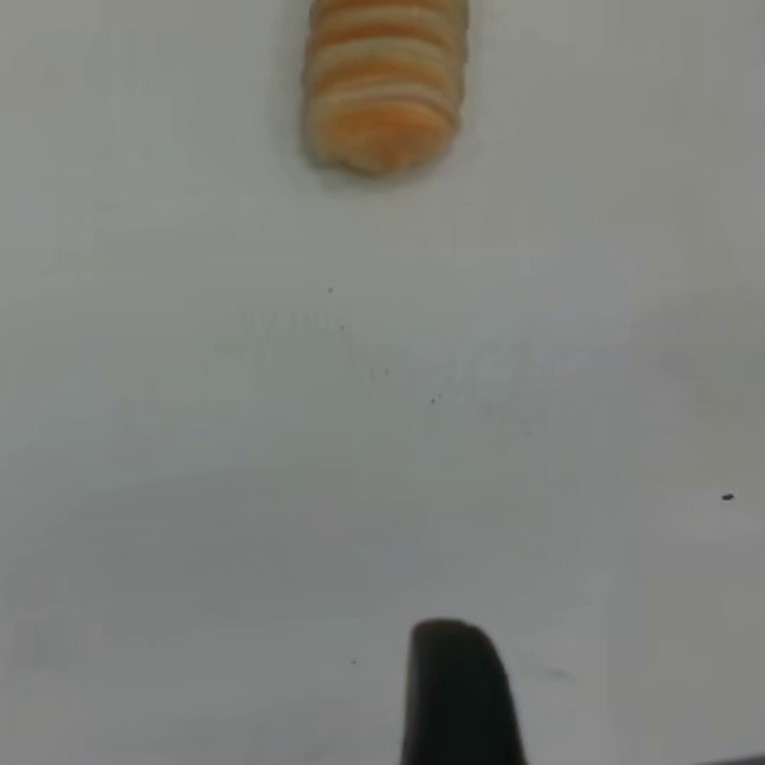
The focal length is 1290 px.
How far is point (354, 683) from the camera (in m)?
0.438
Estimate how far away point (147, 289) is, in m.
0.514
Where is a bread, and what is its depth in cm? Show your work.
Position in the image: (390, 30)
Edge pixels: (310, 31), (466, 38)
Size in the image = sqrt((466 - 310)^2 + (38 - 31)^2) = 156 px
Physical size ≈ 6.3 cm
Distance = focal length * physical size / size in the image = 1290 * 6.3 / 156 = 52.1 cm
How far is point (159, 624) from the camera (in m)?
0.451
